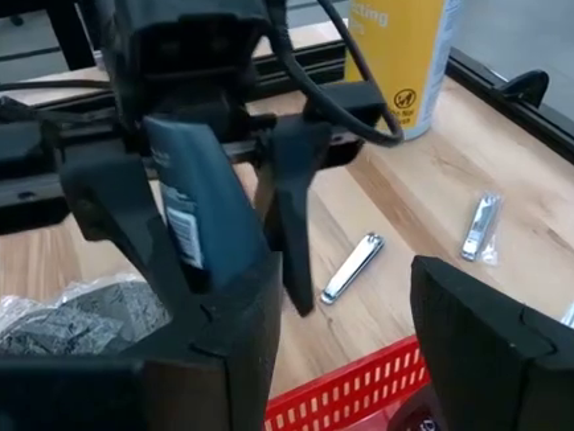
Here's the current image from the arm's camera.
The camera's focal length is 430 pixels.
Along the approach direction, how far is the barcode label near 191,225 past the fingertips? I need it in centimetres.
4.7 centimeters
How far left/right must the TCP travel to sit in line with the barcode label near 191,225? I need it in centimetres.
5.2 centimeters left
